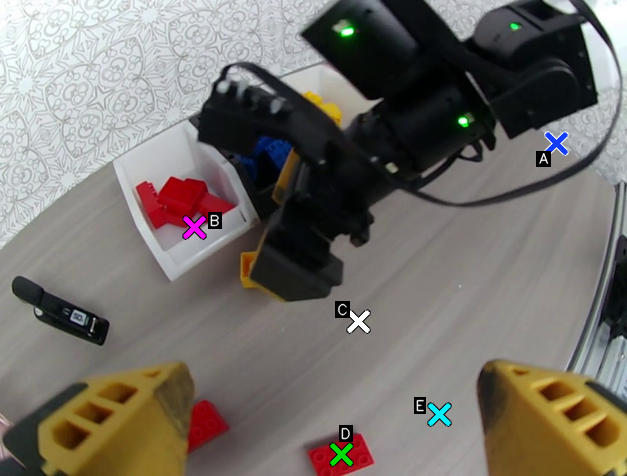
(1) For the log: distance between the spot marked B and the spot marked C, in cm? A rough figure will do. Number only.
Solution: 23
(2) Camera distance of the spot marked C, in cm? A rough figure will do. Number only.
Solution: 31
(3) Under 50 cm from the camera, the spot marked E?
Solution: Yes.
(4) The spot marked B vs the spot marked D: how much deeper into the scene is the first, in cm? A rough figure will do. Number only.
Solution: 16
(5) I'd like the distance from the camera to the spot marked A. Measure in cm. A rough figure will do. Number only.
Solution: 53
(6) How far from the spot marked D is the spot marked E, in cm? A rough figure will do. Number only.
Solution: 10
